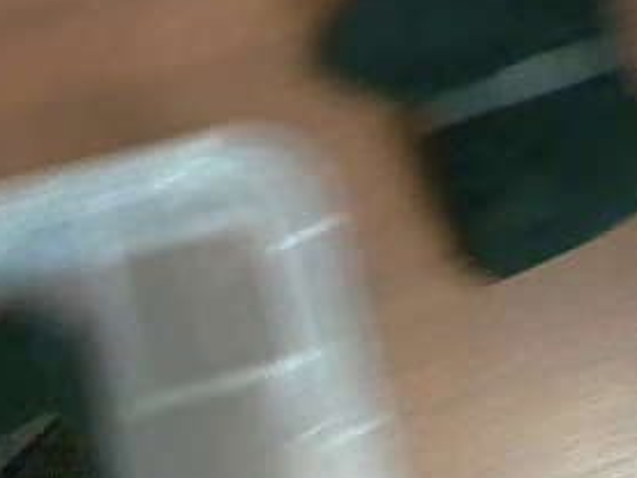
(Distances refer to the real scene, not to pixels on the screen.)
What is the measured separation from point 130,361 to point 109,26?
15.1cm

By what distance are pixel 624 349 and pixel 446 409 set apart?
0.09m

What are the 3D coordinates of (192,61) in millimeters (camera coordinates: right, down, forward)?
(-57, -82, 342)

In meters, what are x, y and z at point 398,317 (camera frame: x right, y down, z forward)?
(0.037, 0.035, 0.345)

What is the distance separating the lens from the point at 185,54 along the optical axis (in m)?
0.34

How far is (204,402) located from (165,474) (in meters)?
0.04

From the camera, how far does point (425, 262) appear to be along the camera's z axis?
0.34 meters

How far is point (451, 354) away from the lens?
34.6 cm

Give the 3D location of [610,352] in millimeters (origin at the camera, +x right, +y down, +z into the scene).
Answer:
(137, 53, 349)

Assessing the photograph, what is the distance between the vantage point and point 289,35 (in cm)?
34.3

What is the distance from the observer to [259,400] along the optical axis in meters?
0.34

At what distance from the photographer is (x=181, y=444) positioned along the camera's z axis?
340 mm

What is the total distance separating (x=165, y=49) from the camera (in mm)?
341

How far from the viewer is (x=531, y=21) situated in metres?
0.34

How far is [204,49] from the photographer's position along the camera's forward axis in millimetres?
342

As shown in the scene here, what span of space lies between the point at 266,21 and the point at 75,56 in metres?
0.09

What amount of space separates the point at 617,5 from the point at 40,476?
1.126 feet

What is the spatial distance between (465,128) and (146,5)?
0.16 meters
